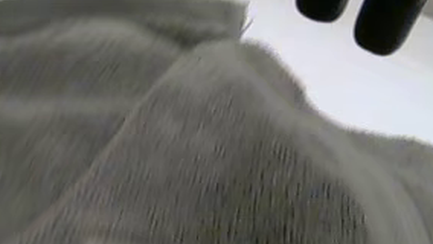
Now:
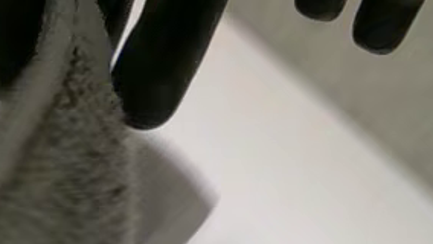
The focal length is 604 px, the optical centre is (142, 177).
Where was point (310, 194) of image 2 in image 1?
out of view
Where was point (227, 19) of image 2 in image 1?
out of view
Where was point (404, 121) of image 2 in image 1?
out of view
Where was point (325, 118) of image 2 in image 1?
out of view
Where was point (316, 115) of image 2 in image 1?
out of view
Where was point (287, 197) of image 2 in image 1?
out of view
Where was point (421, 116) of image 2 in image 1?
out of view
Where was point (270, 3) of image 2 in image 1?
out of view
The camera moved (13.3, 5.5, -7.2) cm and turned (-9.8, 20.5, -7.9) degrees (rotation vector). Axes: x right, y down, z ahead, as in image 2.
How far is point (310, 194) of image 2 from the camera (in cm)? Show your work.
In image 1: out of view, so can't triangulate
Estimated depth ≈ 54.9 cm
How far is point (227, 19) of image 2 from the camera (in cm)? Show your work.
In image 1: out of view, so can't triangulate
Estimated depth ≈ 74.4 cm
